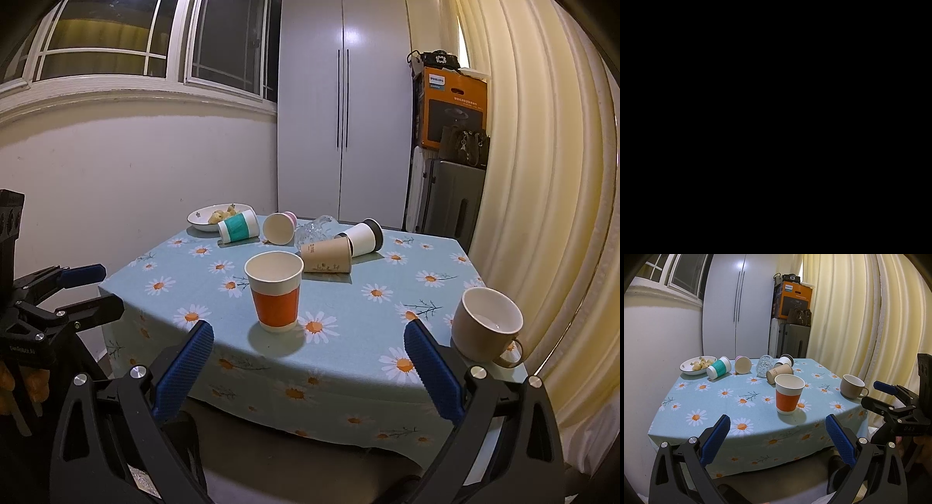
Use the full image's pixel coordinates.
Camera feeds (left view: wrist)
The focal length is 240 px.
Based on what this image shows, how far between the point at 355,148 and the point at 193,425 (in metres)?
1.79

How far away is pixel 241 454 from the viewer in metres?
0.44

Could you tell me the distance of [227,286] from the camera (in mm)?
401

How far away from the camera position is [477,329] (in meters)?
0.22

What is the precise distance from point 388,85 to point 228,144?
1.17 m

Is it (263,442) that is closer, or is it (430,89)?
(263,442)

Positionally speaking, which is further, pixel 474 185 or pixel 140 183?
pixel 474 185

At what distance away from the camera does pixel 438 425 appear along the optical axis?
0.765 feet

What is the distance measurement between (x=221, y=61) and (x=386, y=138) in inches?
47.28

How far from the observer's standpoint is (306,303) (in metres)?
0.37

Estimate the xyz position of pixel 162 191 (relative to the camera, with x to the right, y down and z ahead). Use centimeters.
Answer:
(-58.8, -26.7, 80.9)

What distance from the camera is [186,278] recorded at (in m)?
0.42

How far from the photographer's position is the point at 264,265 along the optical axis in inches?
12.17

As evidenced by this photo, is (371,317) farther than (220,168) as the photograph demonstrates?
No

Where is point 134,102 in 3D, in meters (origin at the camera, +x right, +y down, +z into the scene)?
(-0.612, -0.550, 0.540)

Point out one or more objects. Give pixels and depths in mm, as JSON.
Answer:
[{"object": "daisy tablecloth", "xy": [387, 278], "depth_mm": 431}, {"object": "orange-banded paper cup", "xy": [274, 296], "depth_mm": 271}, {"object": "orange box", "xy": [452, 108], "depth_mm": 1011}]

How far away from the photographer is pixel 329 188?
1.75 m

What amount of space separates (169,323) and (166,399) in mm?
299
